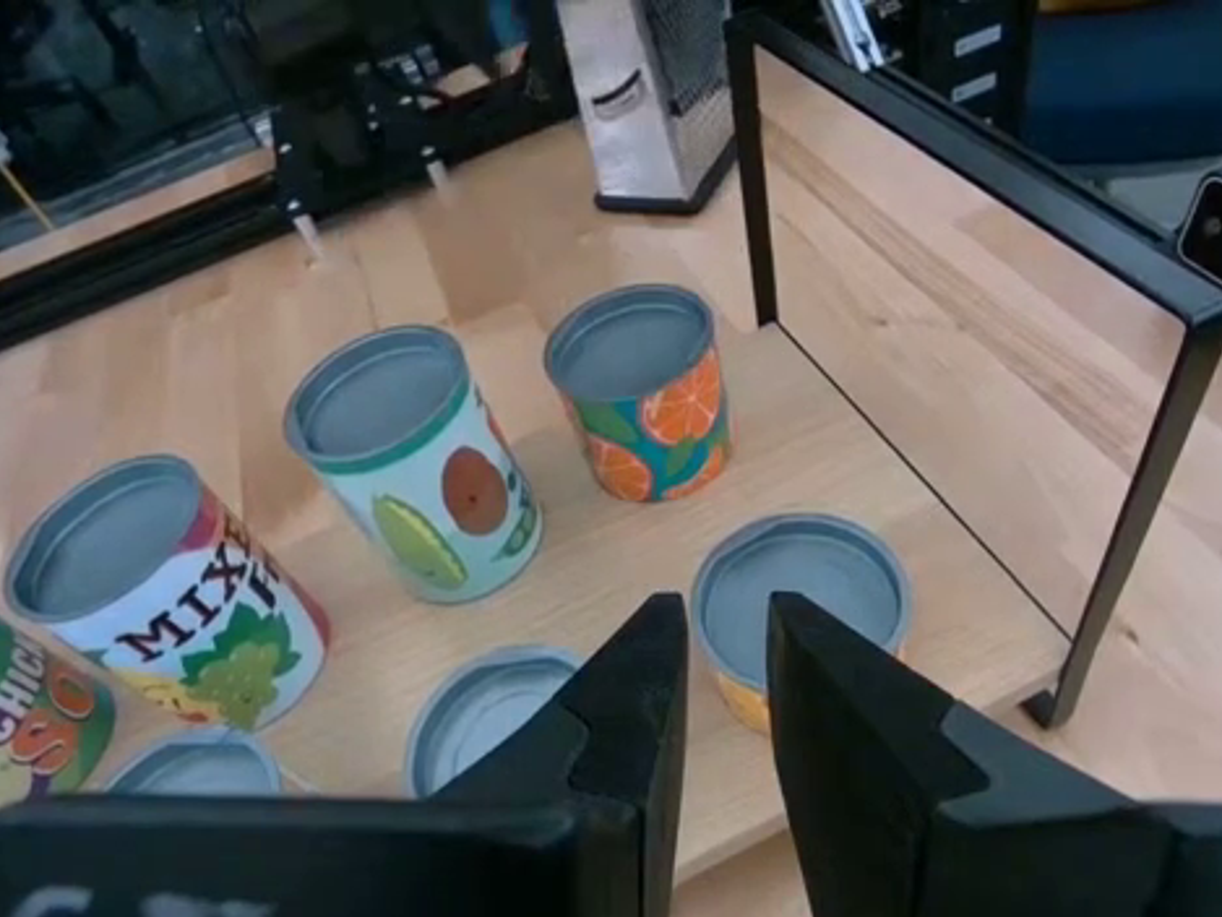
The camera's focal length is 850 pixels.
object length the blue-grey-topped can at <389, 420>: 103 millimetres.
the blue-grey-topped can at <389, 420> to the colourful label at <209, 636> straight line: 89 millimetres.
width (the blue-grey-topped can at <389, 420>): 55 millimetres.
